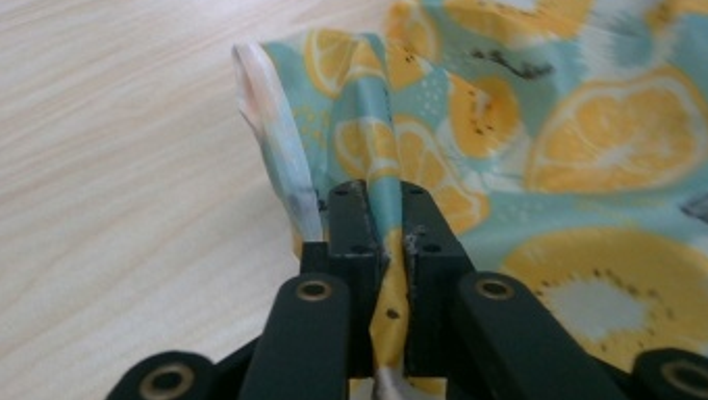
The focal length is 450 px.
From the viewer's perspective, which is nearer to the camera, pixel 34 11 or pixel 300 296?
pixel 300 296

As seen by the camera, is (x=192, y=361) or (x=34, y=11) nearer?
(x=192, y=361)

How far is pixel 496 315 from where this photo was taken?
0.066 m

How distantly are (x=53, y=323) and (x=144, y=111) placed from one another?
90mm

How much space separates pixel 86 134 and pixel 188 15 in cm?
7.3

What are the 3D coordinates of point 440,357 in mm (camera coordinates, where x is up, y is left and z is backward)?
(-28, -15, -82)

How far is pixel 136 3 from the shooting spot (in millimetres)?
215

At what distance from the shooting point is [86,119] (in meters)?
0.191

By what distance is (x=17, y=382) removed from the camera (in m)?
0.153

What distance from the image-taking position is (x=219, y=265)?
0.542ft

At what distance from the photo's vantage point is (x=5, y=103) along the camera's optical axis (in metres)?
0.197

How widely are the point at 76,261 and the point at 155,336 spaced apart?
4.5 centimetres

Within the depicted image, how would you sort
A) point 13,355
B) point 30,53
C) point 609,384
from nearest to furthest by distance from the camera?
1. point 609,384
2. point 13,355
3. point 30,53

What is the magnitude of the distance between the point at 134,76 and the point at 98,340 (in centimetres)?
11.3

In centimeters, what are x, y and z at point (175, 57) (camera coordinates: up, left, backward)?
(6.5, 8.1, -20.1)

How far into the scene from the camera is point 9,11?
0.218 m

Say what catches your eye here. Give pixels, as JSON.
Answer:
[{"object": "fruit-print cloth", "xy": [565, 111]}]

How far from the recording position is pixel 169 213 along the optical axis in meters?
0.173
